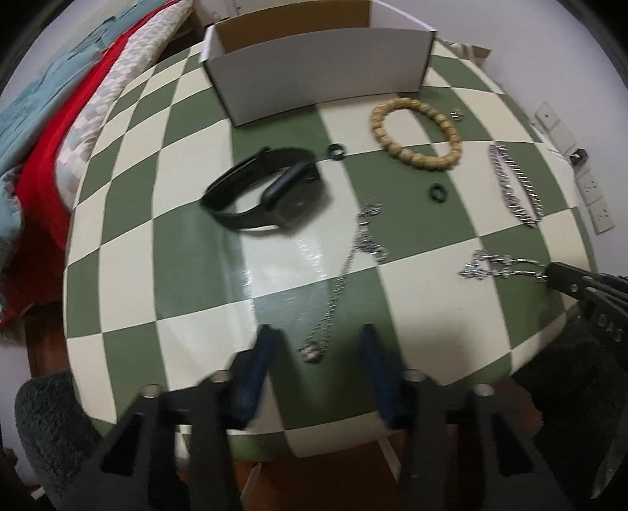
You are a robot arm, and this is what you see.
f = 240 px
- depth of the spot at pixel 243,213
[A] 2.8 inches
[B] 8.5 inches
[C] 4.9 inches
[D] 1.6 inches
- [C]
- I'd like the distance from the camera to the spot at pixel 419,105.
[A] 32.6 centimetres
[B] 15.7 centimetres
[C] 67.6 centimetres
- [B]
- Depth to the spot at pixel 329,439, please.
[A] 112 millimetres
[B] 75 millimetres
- [A]
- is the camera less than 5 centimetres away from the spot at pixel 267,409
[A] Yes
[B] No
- [B]
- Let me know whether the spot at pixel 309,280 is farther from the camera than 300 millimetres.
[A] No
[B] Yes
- [A]
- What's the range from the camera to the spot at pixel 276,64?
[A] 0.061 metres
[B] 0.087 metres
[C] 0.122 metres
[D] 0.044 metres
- [C]
